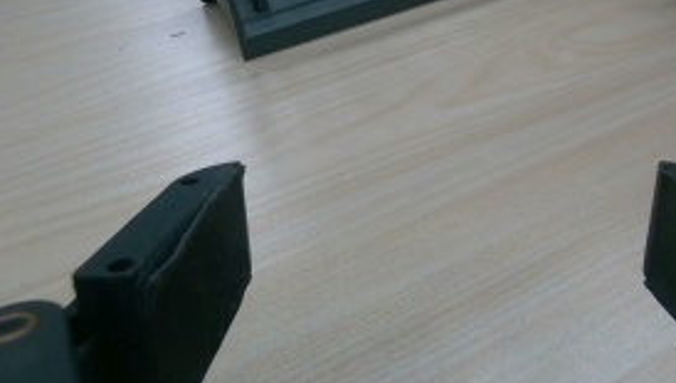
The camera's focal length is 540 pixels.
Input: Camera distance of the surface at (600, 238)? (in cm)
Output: It's roughly 17.7 centimetres from the lens.
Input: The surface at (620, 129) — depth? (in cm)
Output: 21.8 centimetres from the camera.
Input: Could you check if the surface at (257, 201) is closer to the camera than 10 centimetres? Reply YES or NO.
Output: NO
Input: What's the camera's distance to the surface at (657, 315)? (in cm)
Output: I'd estimate 15.3 centimetres.
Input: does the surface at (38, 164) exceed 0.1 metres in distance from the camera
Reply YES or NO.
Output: YES
